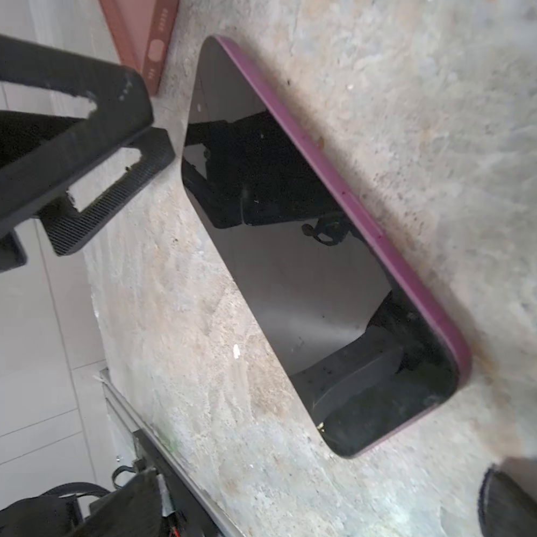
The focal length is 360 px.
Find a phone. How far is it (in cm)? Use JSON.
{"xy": [369, 346], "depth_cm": 10.9}
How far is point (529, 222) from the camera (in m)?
0.08
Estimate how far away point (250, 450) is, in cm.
20.7
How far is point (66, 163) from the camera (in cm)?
10.4
